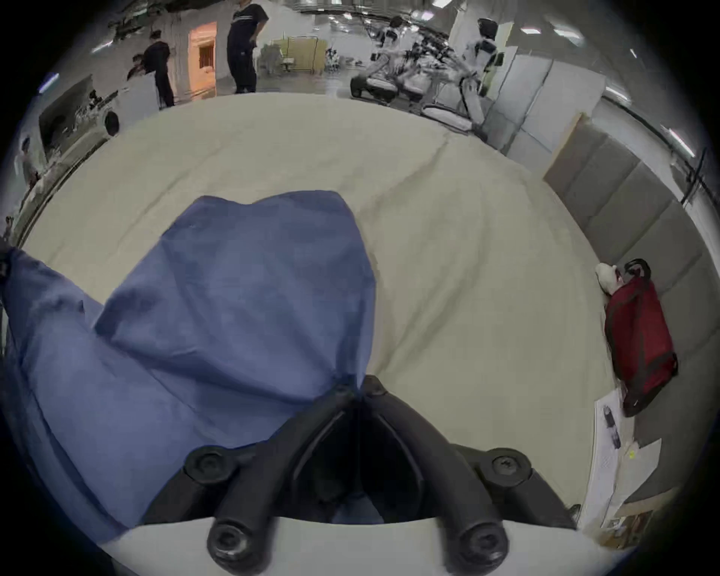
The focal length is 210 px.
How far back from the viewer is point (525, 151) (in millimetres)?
1715

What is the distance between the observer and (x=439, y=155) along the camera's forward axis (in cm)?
33.3

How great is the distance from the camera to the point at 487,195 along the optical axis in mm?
285

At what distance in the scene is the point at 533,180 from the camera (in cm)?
48.9

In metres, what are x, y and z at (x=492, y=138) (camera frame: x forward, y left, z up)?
(2.315, -2.030, 2.302)

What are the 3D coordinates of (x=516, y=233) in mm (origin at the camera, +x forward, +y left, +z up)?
(245, -223, 79)

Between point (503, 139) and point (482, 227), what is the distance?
3.329 metres

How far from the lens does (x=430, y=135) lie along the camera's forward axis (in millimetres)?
412

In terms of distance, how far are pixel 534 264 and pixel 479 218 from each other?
97 millimetres

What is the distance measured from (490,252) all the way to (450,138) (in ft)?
1.471

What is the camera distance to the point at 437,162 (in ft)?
1.012

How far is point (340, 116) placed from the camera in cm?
36.7

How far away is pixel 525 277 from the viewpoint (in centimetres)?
20.1

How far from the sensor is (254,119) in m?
0.307

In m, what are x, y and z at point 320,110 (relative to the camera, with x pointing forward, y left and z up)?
(0.382, 0.092, 0.419)

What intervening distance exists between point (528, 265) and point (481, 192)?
14.6 centimetres
